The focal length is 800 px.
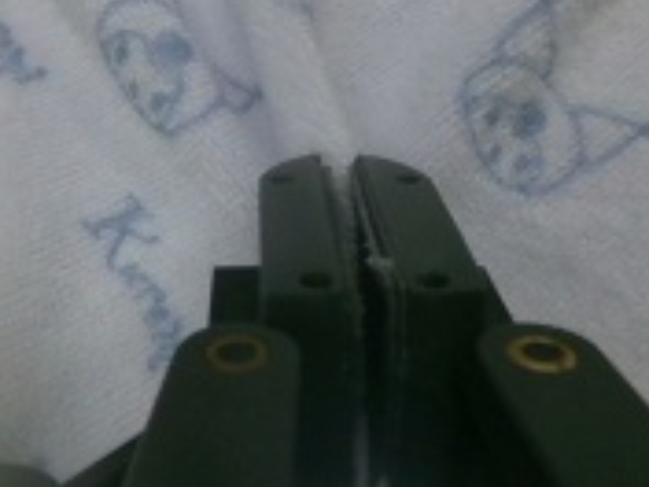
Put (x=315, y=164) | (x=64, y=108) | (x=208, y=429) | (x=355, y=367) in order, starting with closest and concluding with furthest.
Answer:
1. (x=208, y=429)
2. (x=355, y=367)
3. (x=315, y=164)
4. (x=64, y=108)

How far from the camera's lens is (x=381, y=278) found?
0.082 m

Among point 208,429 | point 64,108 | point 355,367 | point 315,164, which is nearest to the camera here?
point 208,429

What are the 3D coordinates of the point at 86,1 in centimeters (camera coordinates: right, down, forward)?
(-4.4, -4.4, 14.1)

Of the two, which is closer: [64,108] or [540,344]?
[540,344]

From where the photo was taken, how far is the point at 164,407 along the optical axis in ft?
0.210

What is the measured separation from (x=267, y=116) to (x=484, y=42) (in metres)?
0.036

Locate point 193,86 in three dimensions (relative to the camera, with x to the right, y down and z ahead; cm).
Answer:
(-2.2, -2.6, 12.9)

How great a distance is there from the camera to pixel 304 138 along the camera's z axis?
0.384 feet

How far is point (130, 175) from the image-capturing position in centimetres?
12.2

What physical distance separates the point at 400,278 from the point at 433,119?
4.8cm

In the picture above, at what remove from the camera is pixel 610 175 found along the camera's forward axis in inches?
4.59

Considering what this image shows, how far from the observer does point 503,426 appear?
0.216 ft

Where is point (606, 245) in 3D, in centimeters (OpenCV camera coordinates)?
(3.8, 0.0, 11.2)

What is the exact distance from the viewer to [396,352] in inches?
3.10

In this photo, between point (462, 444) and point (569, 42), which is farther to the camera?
point (569, 42)

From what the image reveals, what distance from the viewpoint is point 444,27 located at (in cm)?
12.9

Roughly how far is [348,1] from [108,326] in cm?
6.7

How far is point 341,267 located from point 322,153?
0.036 metres

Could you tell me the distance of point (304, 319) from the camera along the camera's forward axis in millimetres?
78

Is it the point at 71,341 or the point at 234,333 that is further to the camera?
the point at 71,341

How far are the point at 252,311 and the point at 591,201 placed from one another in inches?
2.20

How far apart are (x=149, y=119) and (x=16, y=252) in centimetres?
2.9
